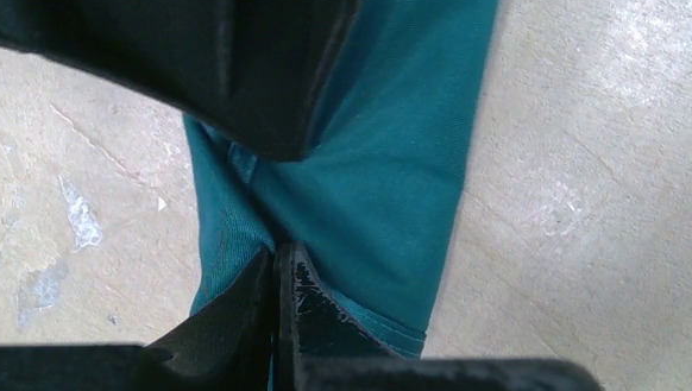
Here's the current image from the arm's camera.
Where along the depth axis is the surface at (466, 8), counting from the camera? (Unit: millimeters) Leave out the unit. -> 148
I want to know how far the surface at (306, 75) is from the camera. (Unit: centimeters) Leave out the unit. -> 11.7
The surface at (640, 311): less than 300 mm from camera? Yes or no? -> Yes.
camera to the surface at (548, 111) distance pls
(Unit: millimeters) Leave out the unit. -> 155
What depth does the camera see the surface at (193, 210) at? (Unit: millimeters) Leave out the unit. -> 179
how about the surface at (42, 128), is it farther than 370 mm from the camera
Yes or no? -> No.
